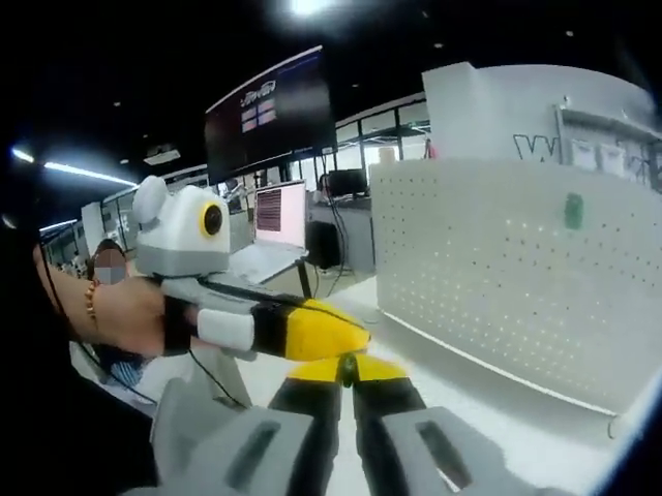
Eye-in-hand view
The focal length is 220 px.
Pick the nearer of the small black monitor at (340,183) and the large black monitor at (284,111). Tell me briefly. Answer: The large black monitor is closer.
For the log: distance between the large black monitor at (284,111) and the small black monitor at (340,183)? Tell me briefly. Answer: 248.7 centimeters or so.
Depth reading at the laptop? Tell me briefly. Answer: About 77.2 centimeters from the camera.
